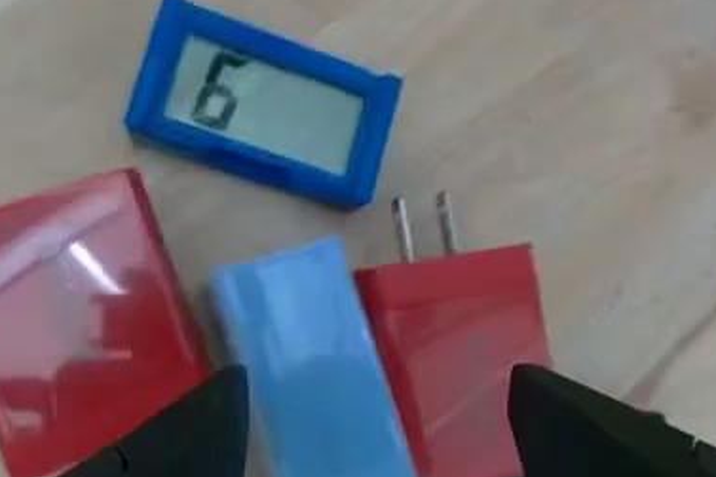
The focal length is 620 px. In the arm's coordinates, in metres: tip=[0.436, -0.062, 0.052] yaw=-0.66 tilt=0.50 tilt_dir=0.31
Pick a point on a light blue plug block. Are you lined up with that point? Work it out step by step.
Light blue plug block: pixel (325, 417)
Going straight down, the gripper lands at: (360, 381)
Gap right in the picture ~ -0.006 m
Gap up in the picture ~ -0.006 m
Picture right, in the arm's axes = (cos(yaw), sin(yaw)) = (cos(-0.66), sin(-0.66)) = (0.790, -0.613)
Picture up, in the arm's axes = (-sin(yaw), cos(yaw)) = (0.613, 0.790)
Move = gap right * picture right + gap up * picture up = -0.006 * (0.790, -0.613) + (-0.006) * (0.613, 0.790) = (-0.008, -0.001) m
Target = tip + move = (0.436, -0.062) + (-0.008, -0.001) = (0.428, -0.063) m
Distance to move = sqrt((-0.008)**2 + (-0.001)**2) = 0.008 m
Lined up (within 0.02 m)? 0.008 < 0.02, so yes
